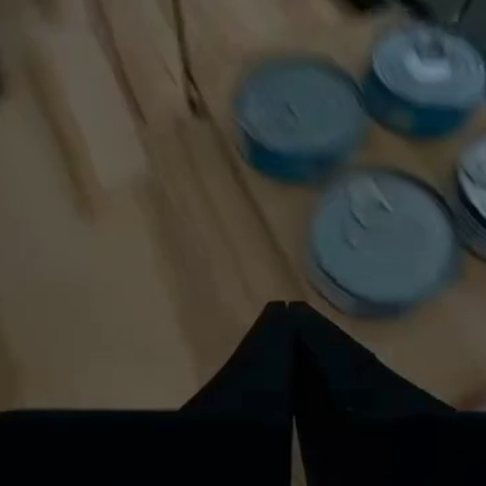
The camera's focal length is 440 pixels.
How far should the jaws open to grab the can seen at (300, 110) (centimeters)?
8.2 cm

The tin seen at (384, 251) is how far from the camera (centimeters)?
24.3 cm

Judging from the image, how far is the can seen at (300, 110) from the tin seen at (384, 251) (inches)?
4.2 in

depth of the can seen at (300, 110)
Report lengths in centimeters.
28.2 cm

